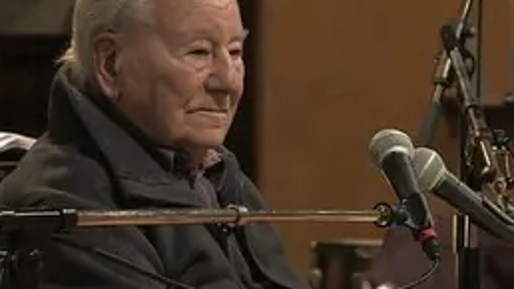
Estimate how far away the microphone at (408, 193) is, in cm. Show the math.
Edge pixels: (377, 131), (440, 258)
Real span across the view ≈ 14.3 cm
Span in pixels = √((440 − 377)² + (258 − 131)²) = 142 px
Focal length ≈ 4110 px
Depth = focal length × real span ÷ span in pixels = 4110 × 14.3 ÷ 142 = 413.9 cm
